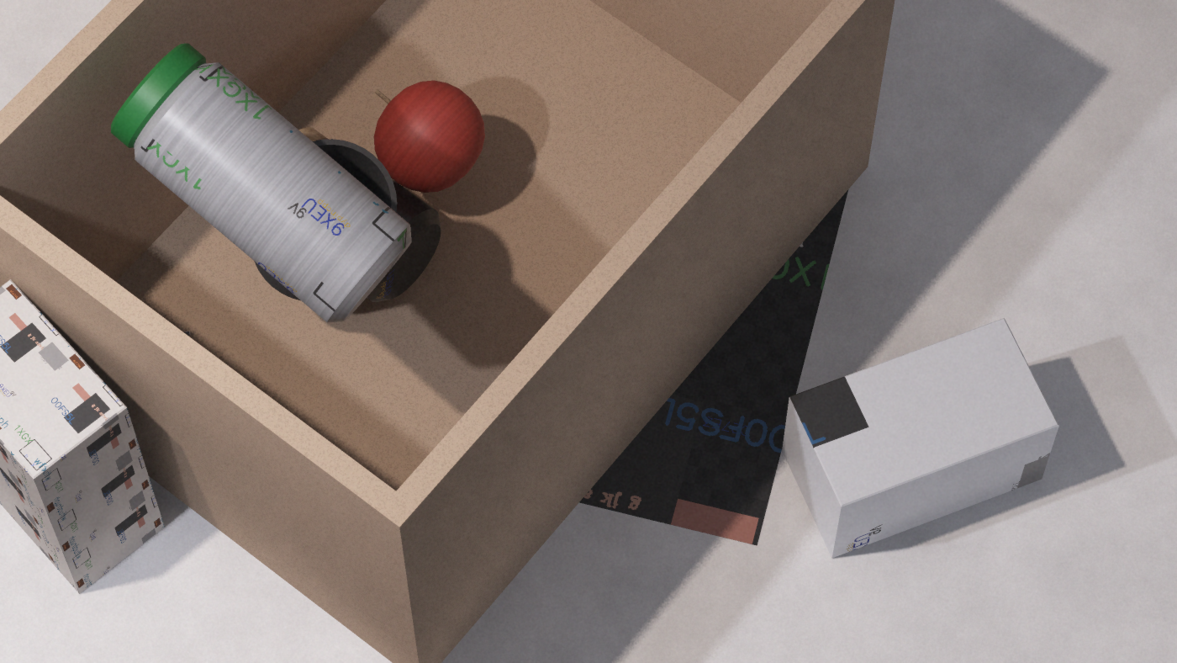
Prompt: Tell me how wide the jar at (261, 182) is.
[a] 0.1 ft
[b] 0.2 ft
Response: [b] 0.2 ft

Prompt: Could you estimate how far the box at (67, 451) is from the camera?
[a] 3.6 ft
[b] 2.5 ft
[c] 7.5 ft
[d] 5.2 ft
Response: [d] 5.2 ft

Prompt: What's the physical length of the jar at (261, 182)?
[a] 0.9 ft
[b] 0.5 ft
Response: [b] 0.5 ft

